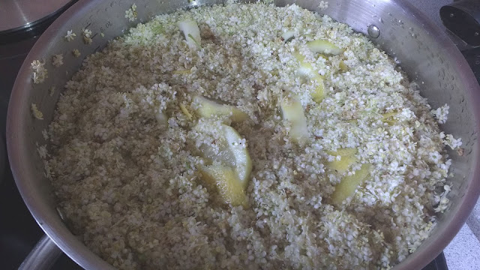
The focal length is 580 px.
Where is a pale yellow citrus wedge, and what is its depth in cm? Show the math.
Pixel: (230, 154)
Opposite edges: (215, 130), (249, 177)
Size in the image = sqrt((249 - 215)^2 + (177 - 130)^2) = 58 px
Real size: about 4.3 cm
Distance = focal length * real size / size in the image = 580 * 4.3 / 58 = 43.0 cm
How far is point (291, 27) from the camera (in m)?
0.517
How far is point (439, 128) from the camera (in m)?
0.471
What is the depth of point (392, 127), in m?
0.454
